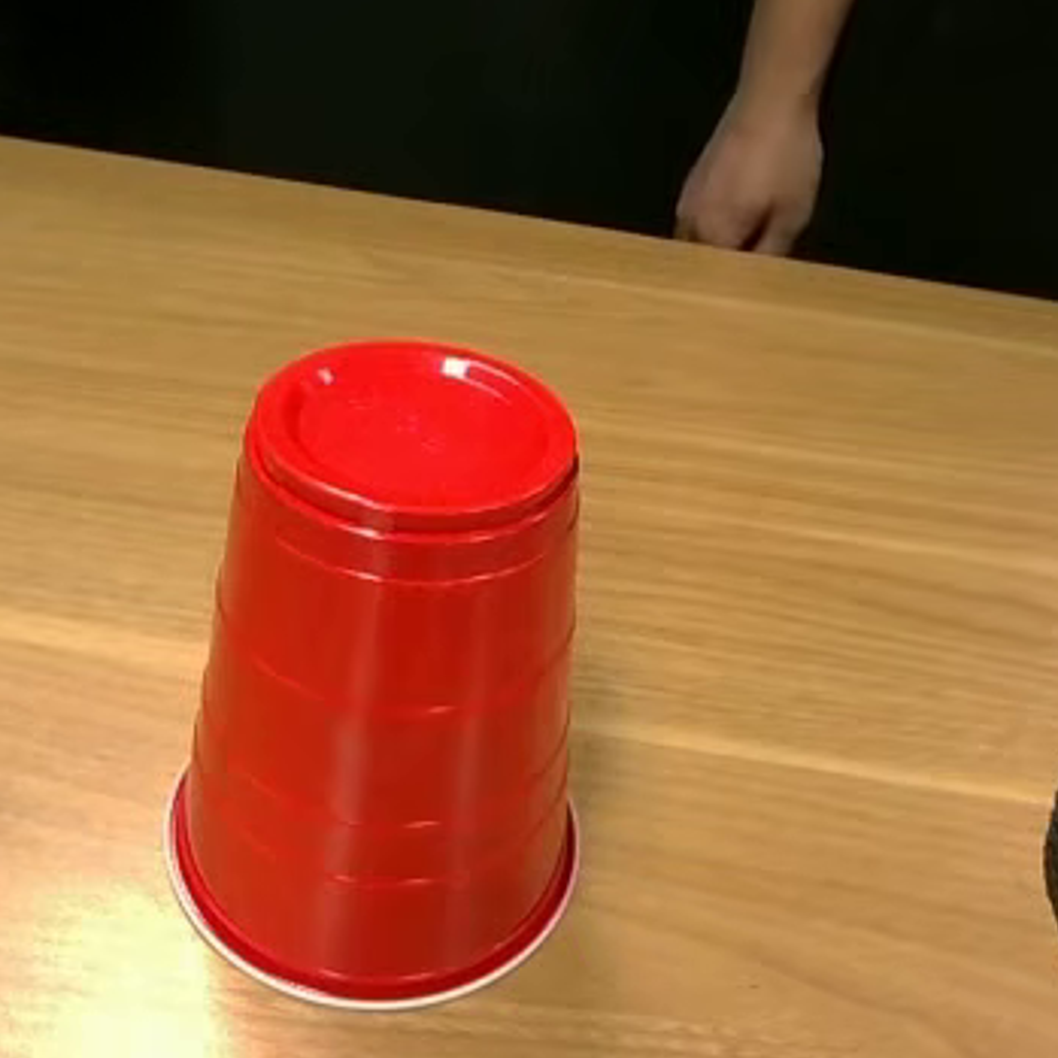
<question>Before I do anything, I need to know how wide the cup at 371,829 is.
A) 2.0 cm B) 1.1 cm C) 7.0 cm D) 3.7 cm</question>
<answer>C</answer>
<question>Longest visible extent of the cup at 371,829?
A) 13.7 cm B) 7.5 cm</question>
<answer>A</answer>
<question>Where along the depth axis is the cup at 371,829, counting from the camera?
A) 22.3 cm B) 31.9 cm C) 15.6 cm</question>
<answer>A</answer>
